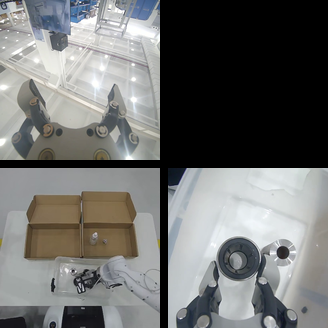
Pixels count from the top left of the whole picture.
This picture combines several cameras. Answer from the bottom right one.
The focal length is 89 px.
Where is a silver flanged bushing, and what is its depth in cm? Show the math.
Pixel: (283, 251)
Opposite edges: (270, 243), (293, 260)
Size in the image = sqrt((293 - 270)**2 + (260 - 243)**2) = 29 px
Physical size ~ 3.9 cm
Depth = focal length * physical size / size in the image = 89 * 3.9 / 29 = 12.0 cm
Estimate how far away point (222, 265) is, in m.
0.099
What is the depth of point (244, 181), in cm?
15.1
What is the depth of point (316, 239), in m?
0.145
